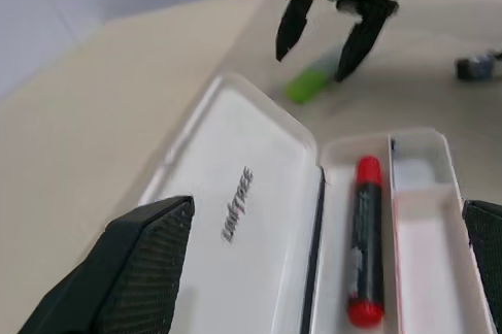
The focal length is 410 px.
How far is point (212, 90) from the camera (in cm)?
22.4
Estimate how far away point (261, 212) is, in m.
0.208
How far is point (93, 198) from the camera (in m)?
0.357
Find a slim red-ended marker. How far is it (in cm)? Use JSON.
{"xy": [366, 265], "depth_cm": 19.4}
